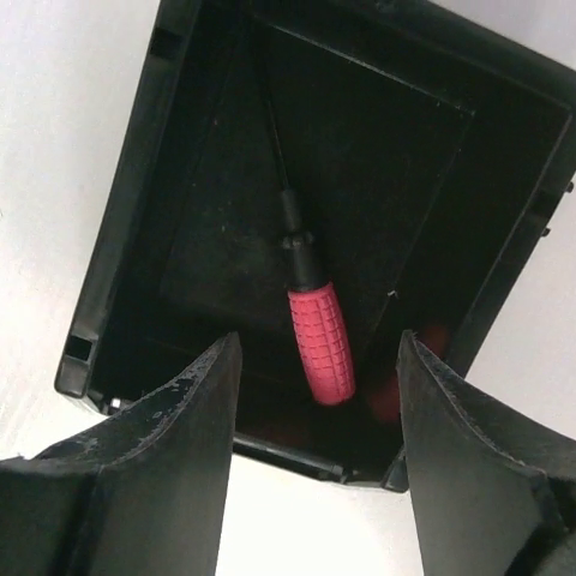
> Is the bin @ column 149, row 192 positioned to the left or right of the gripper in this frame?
left
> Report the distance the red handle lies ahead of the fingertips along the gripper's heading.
3.5 cm
